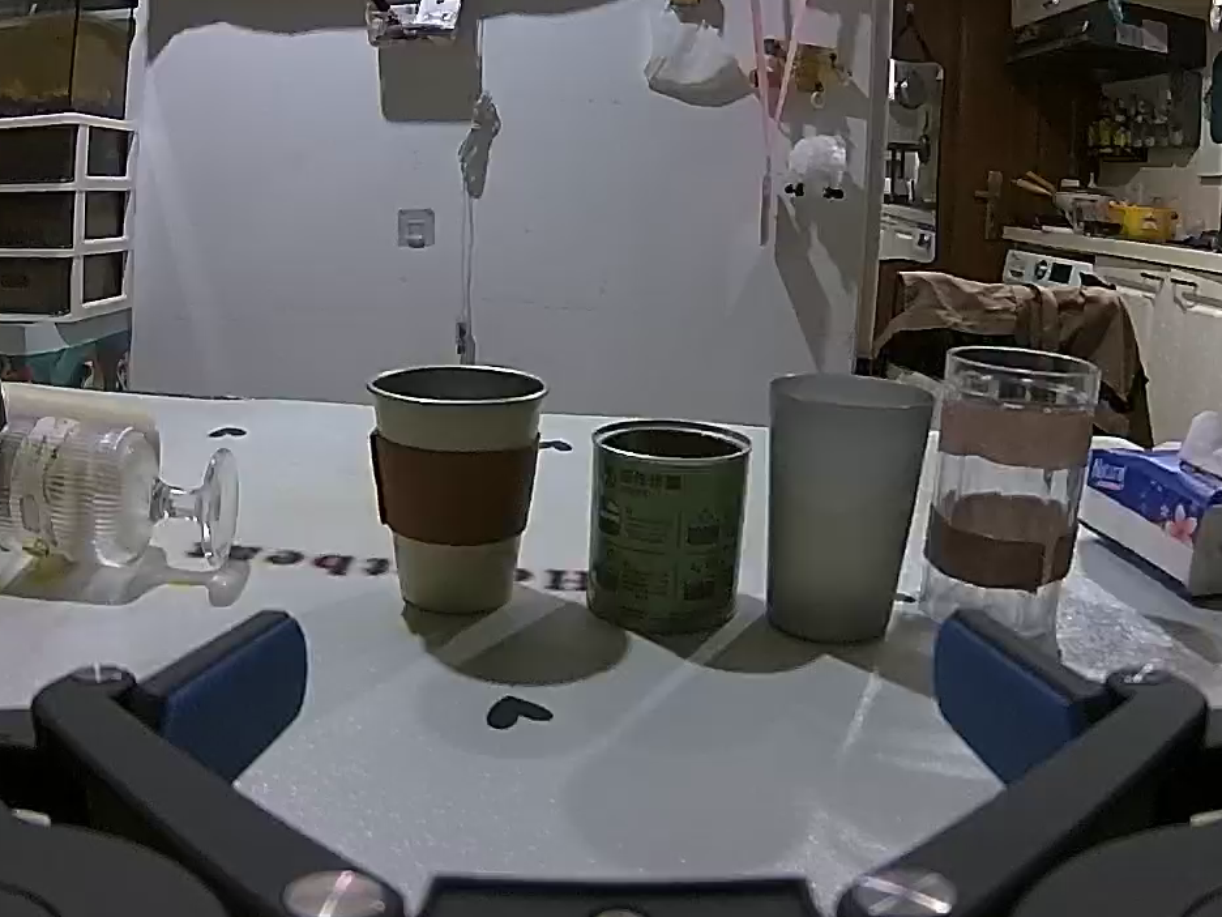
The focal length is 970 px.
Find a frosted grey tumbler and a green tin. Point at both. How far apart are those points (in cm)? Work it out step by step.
Frosted grey tumbler: at (850, 440), depth ≈ 40.1 cm
Green tin: at (669, 482), depth ≈ 41.6 cm
Difference across the image ≈ 7.8 cm
Depth difference = 41.6 - 40.1 = 1.5 cm
Distance = √(difference across the image² + depth difference²) = √(7.8² + 1.5²) = 7.9 cm
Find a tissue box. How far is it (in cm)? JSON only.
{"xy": [1212, 534], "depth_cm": 45.0}
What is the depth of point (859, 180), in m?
1.380
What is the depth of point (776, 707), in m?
0.365
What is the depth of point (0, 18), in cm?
114.0
